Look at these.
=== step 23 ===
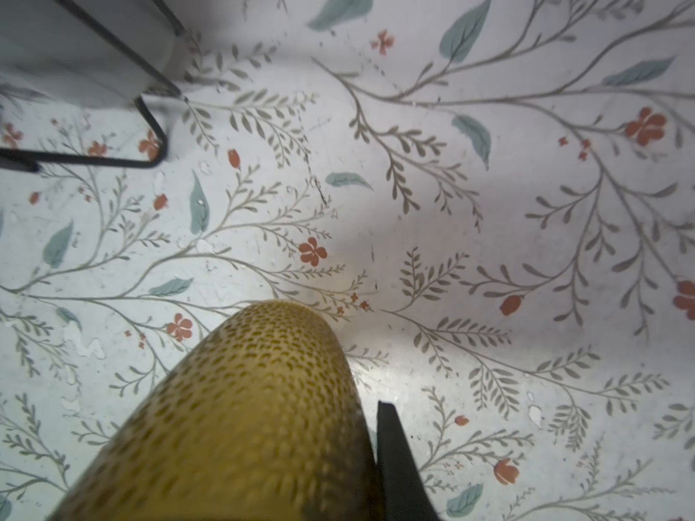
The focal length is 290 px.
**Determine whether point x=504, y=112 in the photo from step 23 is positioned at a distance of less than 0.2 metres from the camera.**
yes

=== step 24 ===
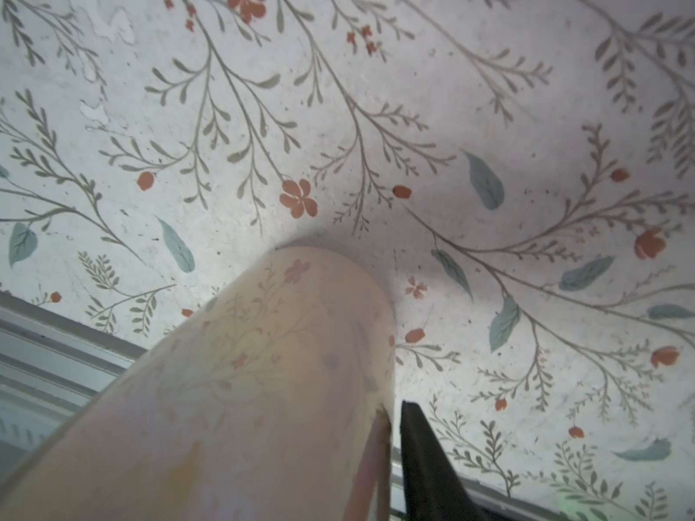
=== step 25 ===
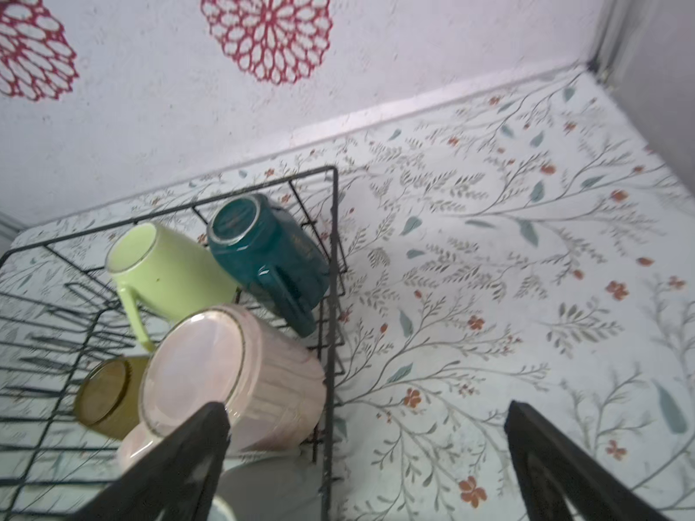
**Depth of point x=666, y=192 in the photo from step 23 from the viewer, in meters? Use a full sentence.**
Point x=666, y=192 in the photo from step 23 is at a depth of 0.119 metres.

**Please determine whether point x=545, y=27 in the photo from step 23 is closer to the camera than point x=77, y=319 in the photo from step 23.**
yes

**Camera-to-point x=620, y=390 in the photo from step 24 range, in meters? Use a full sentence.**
In camera coordinates, point x=620, y=390 in the photo from step 24 has a depth of 0.139 metres.

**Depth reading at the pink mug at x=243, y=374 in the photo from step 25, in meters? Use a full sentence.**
The depth at the pink mug at x=243, y=374 in the photo from step 25 is 0.180 metres.

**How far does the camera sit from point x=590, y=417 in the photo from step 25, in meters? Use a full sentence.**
The range from the camera to point x=590, y=417 in the photo from step 25 is 0.217 metres.

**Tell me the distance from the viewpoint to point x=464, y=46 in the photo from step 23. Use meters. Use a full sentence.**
The depth at point x=464, y=46 in the photo from step 23 is 0.131 metres.

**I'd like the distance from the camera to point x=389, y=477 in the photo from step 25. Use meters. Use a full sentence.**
The distance between the camera and point x=389, y=477 in the photo from step 25 comes out to 0.246 metres.

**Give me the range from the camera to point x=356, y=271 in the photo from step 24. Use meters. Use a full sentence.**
The depth at point x=356, y=271 in the photo from step 24 is 0.140 metres.

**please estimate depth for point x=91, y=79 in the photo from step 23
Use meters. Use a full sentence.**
From the lens, point x=91, y=79 in the photo from step 23 is about 0.121 metres away.

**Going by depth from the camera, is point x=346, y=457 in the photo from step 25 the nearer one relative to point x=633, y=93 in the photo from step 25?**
yes

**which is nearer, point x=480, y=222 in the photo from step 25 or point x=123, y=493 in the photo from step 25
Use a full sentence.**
Comparing point x=480, y=222 in the photo from step 25 and point x=123, y=493 in the photo from step 25, the smaller distance from the camera belongs to point x=123, y=493 in the photo from step 25.

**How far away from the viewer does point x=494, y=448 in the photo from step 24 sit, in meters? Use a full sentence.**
The depth at point x=494, y=448 in the photo from step 24 is 0.166 metres.

